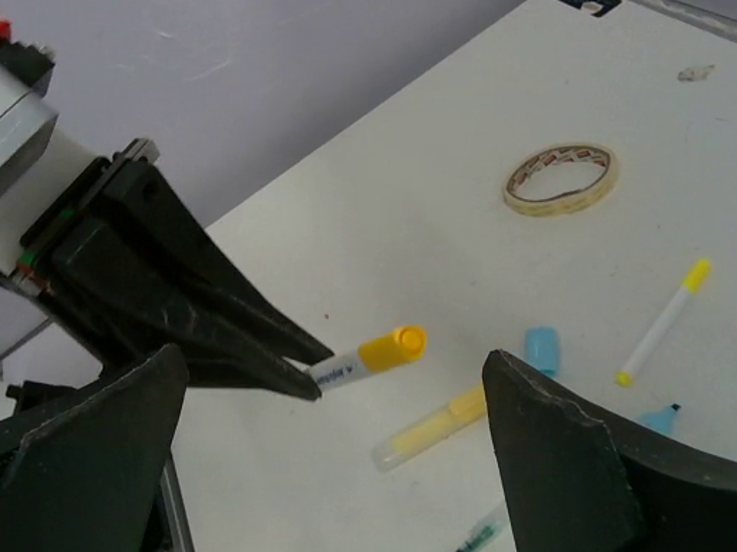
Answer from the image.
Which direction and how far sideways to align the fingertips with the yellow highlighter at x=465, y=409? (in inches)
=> right 3.6in
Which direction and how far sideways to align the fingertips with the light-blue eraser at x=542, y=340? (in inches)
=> right 6.1in
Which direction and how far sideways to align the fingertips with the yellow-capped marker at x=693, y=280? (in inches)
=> right 10.6in
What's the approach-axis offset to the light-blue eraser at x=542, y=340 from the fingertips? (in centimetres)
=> 17.6cm
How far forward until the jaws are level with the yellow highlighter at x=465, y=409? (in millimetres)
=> 133mm
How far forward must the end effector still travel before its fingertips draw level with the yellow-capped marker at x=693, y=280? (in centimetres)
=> 20.7cm
